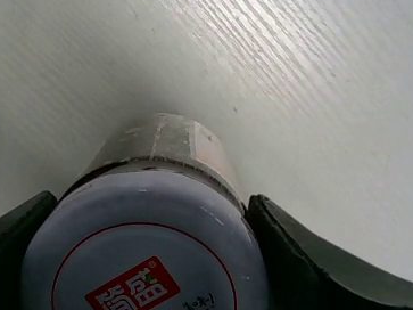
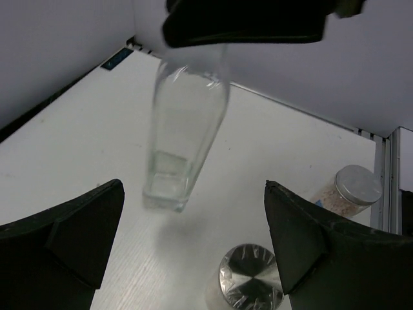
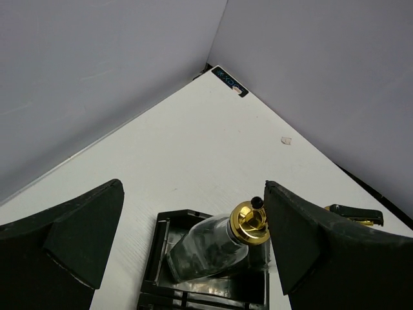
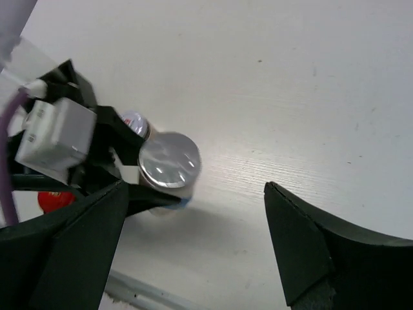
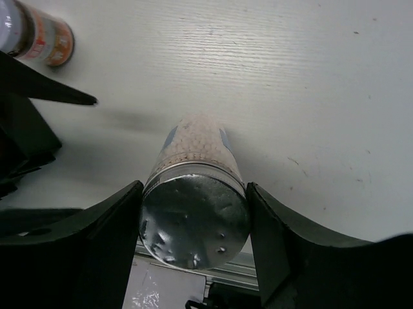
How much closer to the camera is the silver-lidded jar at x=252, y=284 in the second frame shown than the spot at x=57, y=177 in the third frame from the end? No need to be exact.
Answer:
19 cm
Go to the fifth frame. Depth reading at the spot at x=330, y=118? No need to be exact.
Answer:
30 cm
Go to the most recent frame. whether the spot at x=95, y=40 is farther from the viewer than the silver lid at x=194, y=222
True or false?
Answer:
True
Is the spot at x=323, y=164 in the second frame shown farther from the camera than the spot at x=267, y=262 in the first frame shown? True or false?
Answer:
True
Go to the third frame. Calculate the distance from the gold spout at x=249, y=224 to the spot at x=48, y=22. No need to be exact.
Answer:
31 cm
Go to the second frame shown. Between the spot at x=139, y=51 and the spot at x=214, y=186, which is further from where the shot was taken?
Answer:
The spot at x=139, y=51
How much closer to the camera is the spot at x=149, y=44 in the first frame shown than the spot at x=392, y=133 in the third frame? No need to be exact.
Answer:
32 cm
